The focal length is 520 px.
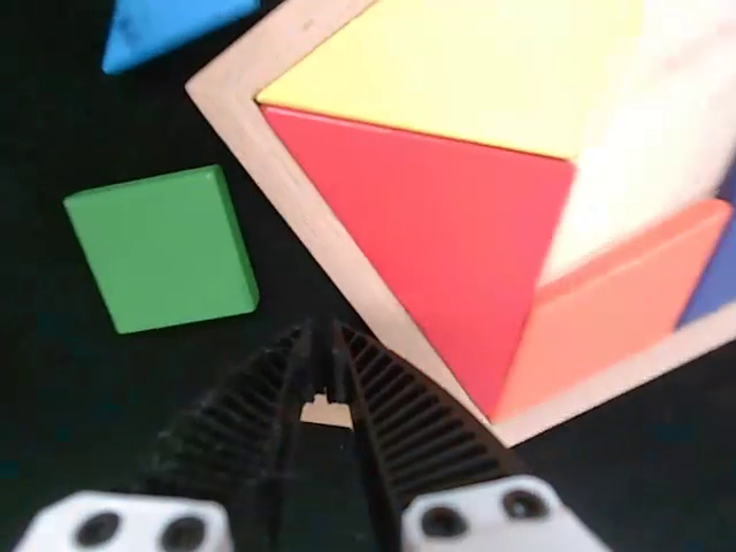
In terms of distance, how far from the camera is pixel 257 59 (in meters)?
0.10

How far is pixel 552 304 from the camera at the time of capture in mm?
123

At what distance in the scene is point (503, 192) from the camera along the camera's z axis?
114mm

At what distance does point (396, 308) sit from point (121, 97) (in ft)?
0.26

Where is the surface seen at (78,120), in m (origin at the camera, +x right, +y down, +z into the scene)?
(-0.064, -0.033, 0.118)

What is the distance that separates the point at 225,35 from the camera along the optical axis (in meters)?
0.11

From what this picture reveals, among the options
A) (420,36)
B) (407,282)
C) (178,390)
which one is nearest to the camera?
(420,36)

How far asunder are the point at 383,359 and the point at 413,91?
0.185 ft

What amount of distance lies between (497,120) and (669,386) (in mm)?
89

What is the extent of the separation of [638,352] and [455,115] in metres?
0.07

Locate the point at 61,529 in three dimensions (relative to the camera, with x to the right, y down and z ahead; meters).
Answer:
(-0.040, 0.035, 0.070)

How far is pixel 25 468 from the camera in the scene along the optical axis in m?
0.16

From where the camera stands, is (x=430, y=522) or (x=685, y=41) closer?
(x=430, y=522)

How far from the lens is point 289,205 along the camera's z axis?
4.63 inches

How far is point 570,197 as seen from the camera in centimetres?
12.0

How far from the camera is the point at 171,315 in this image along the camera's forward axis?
126mm

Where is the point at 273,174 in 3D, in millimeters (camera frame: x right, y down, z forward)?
(-19, -21, 115)

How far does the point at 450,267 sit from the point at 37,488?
0.472 ft

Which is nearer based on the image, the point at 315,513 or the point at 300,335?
the point at 300,335

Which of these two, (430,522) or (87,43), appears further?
(87,43)

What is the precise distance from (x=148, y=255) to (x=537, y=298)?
92 millimetres

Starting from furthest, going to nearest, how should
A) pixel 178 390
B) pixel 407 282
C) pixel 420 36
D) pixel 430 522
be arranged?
1. pixel 178 390
2. pixel 407 282
3. pixel 420 36
4. pixel 430 522

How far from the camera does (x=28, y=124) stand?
4.69 inches
